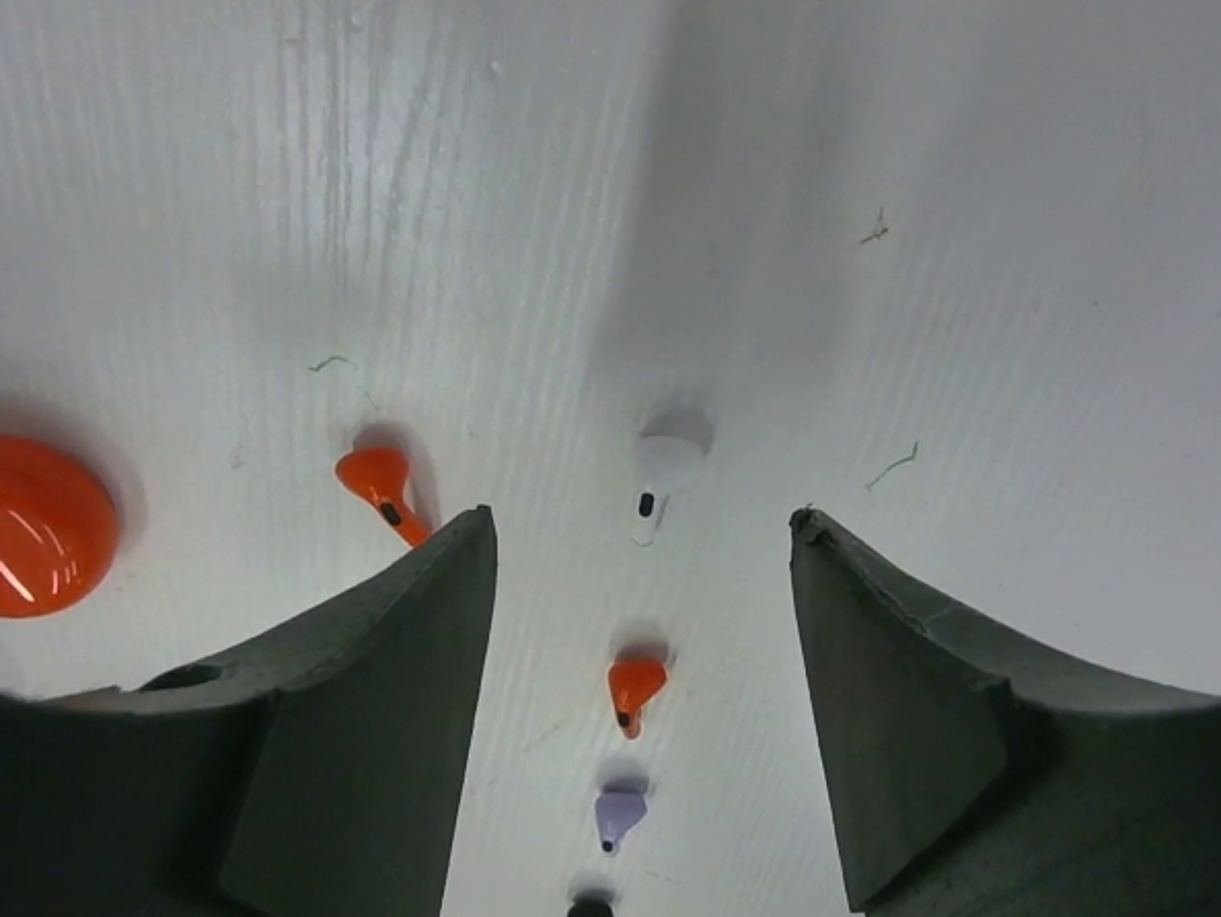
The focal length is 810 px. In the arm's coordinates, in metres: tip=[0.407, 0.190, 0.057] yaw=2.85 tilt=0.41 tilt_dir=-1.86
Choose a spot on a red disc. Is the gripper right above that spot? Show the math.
Red disc: at (38, 525)
Going straight down, the gripper lands at: (644, 416)
Offset right in the image ≈ -0.140 m
Offset up in the image ≈ -0.019 m
Image right, in the arm's axes = (cos(yaw), sin(yaw)) = (cos(2.85), sin(2.85)) = (-0.958, 0.287)
Image up, in the arm's axes = (-sin(yaw), cos(yaw)) = (-0.287, -0.958)
Move = offset right * image right + offset up * image up = -0.140 * (-0.958, 0.287) + (-0.019) * (-0.287, -0.958) = (0.140, -0.022) m
New position = tip + move = (0.407, 0.190) + (0.140, -0.022) = (0.547, 0.168) m
Length of the move = sqrt(0.140^2 + (-0.022)^2) = 0.142 m
Lined up (within 0.02 m)? 0.142 >= 0.02, so no
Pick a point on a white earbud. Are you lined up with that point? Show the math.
White earbud: at (656, 469)
Going straight down, the gripper lands at: (644, 416)
Offset right in the image ≈ 0.002 m
Offset up in the image ≈ -0.014 m
Image right, in the arm's axes = (cos(yaw), sin(yaw)) = (cos(2.85), sin(2.85)) = (-0.958, 0.287)
Image up, in the arm's axes = (-sin(yaw), cos(yaw)) = (-0.287, -0.958)
Move = offset right * image right + offset up * image up = 0.002 * (-0.958, 0.287) + (-0.014) * (-0.287, -0.958) = (0.002, 0.014) m
New position = tip + move = (0.407, 0.190) + (0.002, 0.014) = (0.409, 0.204) m
Length of the move = sqrt(0.002^2 + 0.014^2) = 0.014 m
Lined up (within 0.02 m)? 0.014 < 0.02, so yes
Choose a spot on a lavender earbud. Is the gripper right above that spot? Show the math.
Lavender earbud: at (617, 817)
Going straight down, the gripper lands at: (644, 416)
Offset right in the image ≈ -0.009 m
Offset up in the image ≈ -0.137 m
Image right, in the arm's axes = (cos(yaw), sin(yaw)) = (cos(2.85), sin(2.85)) = (-0.958, 0.287)
Image up, in the arm's axes = (-sin(yaw), cos(yaw)) = (-0.287, -0.958)
Move = offset right * image right + offset up * image up = -0.009 * (-0.958, 0.287) + (-0.137) * (-0.287, -0.958) = (0.048, 0.129) m
New position = tip + move = (0.407, 0.190) + (0.048, 0.129) = (0.455, 0.319) m
Length of the move = sqrt(0.048^2 + 0.129^2) = 0.138 m
Lined up (within 0.02 m)? 0.138 >= 0.02, so no
